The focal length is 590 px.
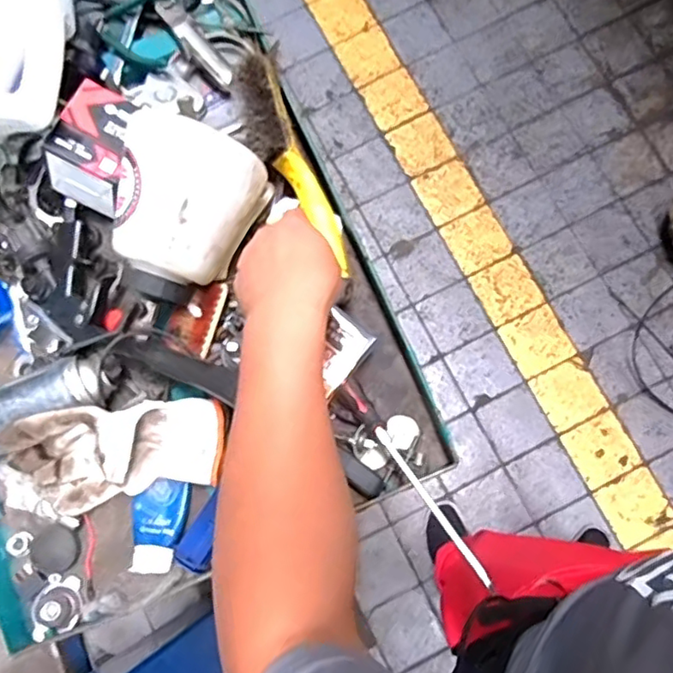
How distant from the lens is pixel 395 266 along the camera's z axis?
5.031ft

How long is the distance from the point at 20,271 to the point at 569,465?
121.5 centimetres

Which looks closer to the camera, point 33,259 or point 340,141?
point 33,259

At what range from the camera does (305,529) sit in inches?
13.40

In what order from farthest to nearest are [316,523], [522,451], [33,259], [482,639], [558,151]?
[558,151] → [522,451] → [33,259] → [482,639] → [316,523]

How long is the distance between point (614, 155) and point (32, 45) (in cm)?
144.0

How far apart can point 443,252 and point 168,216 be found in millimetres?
1110

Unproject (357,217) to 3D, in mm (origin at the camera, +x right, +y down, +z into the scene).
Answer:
(57, -305, 1565)

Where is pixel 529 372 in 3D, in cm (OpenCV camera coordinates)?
(47.7, 9.0, 144.4)

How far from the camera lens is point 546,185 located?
60.94 inches

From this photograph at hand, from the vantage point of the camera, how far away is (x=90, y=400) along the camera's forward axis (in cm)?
55.5

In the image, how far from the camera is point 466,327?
4.855 ft

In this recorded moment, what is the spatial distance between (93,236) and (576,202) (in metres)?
1.280

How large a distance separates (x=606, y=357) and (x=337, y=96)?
0.999m

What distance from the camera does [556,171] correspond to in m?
1.558

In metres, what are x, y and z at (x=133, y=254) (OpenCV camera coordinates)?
(-0.174, -0.069, 0.525)

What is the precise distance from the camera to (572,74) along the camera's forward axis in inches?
64.87

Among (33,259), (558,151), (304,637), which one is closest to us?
(304,637)

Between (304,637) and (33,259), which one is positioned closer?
(304,637)

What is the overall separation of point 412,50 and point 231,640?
1.708 meters

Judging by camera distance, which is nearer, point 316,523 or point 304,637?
point 304,637

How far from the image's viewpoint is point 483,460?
1.391m

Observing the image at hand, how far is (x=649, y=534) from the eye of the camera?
4.325 ft
